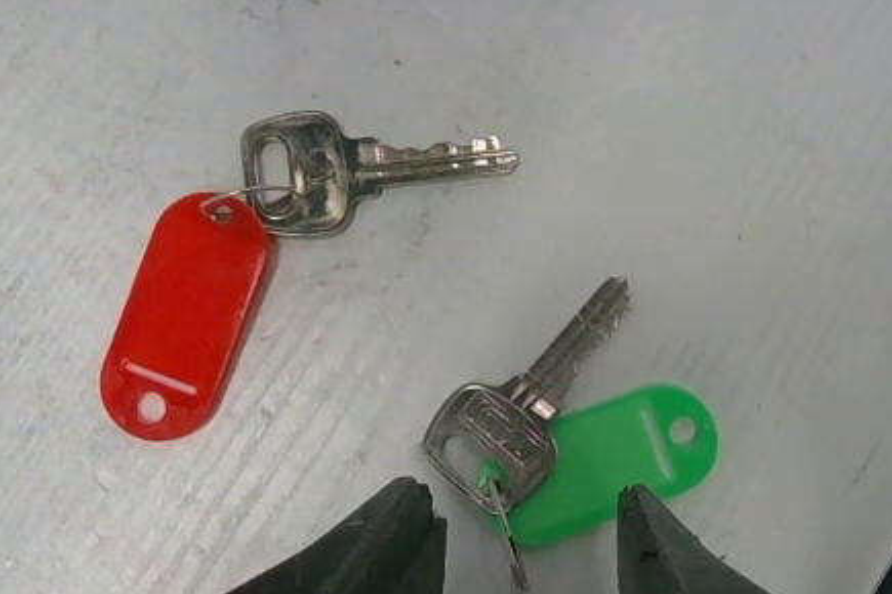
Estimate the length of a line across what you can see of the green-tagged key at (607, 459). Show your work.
True size ≈ 3.7 cm
Edges: (540, 486), (711, 418)
Size in the image = √((711 - 540)² + (486 - 418)²) = 184 px
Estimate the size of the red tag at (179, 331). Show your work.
True size ≈ 4.9 cm
Edges: (137, 436), (234, 197)
Size in the image = √((234 - 137)² + (436 - 197)²) = 258 px
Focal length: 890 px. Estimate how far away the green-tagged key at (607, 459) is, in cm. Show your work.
Depth = focal length · true size / size in the image = 890 · 3.7 / 184 = 17.9 cm
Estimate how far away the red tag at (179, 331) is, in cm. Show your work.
Depth = focal length · true size / size in the image = 890 · 4.9 / 258 = 16.9 cm
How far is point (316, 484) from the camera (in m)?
0.17
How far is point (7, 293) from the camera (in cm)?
16.8
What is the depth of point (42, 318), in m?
0.17
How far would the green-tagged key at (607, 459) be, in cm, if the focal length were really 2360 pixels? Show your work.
Depth = focal length · true size / size in the image = 2360 · 3.7 / 184 = 47.5 cm
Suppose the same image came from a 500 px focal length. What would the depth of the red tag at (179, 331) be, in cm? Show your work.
Depth = focal length · true size / size in the image = 500 · 4.9 / 258 = 9.5 cm
